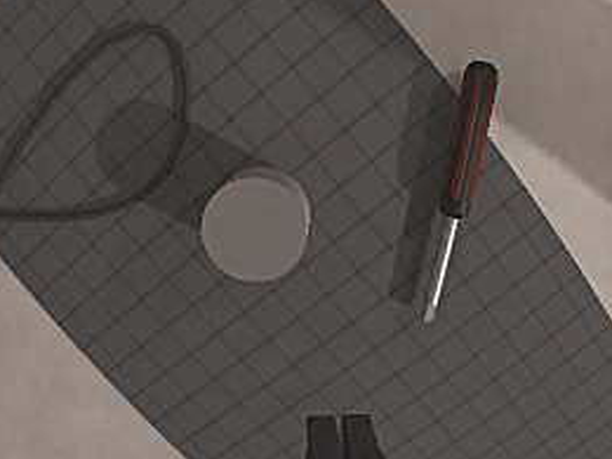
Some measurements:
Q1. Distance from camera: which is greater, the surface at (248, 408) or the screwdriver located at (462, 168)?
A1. the surface at (248, 408)

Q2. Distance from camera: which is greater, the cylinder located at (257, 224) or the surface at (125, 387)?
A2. the surface at (125, 387)

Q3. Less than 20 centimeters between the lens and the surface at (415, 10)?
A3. nope

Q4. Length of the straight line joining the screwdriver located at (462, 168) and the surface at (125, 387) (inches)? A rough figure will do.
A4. 9 inches

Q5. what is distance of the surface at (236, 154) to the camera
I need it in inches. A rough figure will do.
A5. 12 inches

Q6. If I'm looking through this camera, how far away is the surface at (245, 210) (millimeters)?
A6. 262 millimeters

